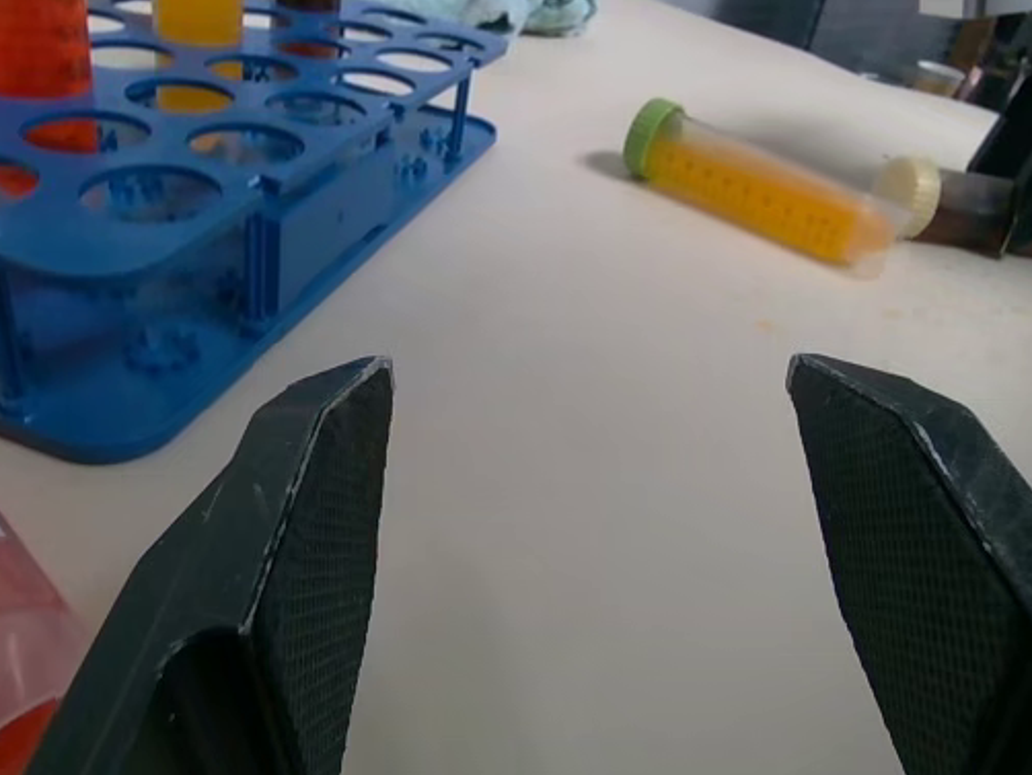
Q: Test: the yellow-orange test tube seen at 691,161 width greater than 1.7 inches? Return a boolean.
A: False
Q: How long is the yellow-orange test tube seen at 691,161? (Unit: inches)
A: 4 inches.
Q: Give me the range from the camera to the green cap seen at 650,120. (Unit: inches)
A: 13 inches, roughly.
